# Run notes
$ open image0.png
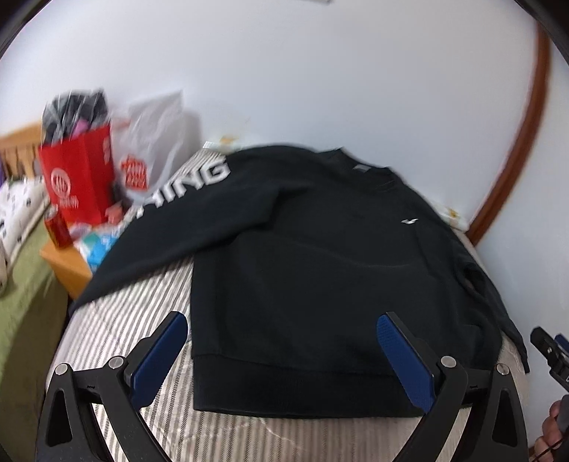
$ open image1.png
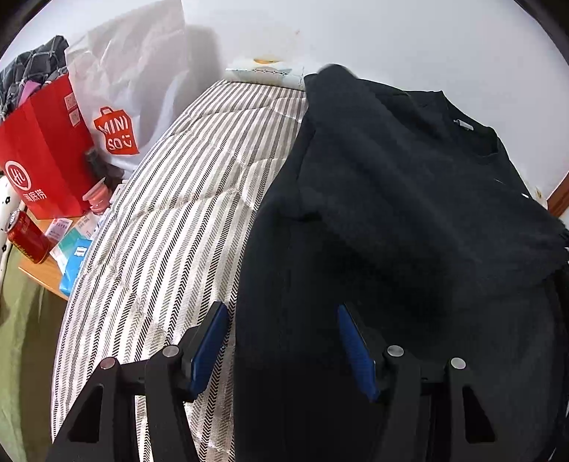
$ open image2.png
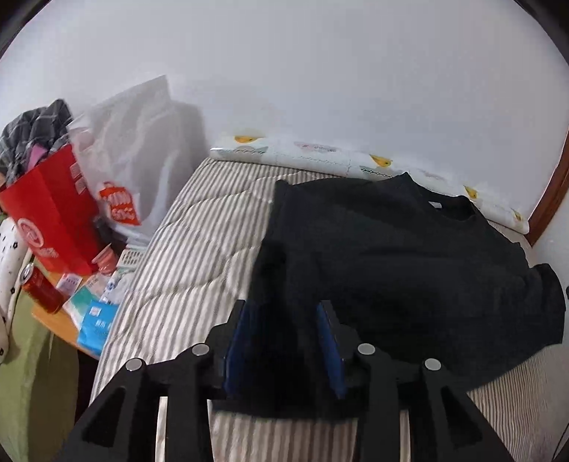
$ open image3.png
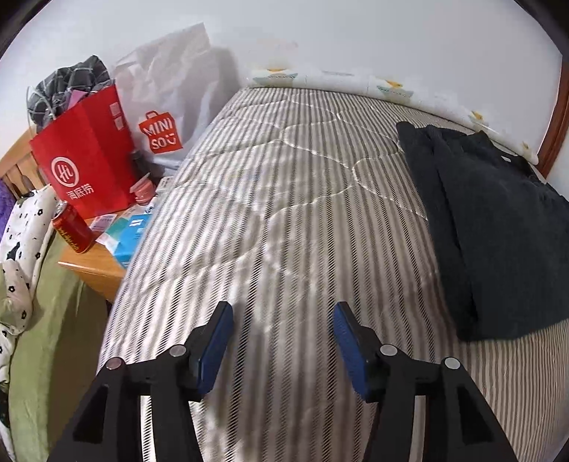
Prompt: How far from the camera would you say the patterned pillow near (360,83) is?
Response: 14.6 inches

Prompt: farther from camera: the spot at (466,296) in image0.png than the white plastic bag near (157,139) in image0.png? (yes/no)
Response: no

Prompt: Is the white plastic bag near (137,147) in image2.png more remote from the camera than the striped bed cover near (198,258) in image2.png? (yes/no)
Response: yes

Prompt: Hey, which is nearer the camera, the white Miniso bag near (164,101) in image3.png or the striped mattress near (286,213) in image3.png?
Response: the striped mattress

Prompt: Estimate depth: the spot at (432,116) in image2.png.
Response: 13.2 inches

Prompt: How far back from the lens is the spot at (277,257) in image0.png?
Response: 12.7 inches

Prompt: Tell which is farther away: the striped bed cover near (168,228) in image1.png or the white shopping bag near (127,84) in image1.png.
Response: the white shopping bag

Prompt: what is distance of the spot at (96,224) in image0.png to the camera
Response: 18.8 inches

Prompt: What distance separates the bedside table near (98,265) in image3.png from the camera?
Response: 13.2 inches

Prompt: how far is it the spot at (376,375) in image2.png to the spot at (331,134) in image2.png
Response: 16.0 inches

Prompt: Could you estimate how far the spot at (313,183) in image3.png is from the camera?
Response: 7.7 inches

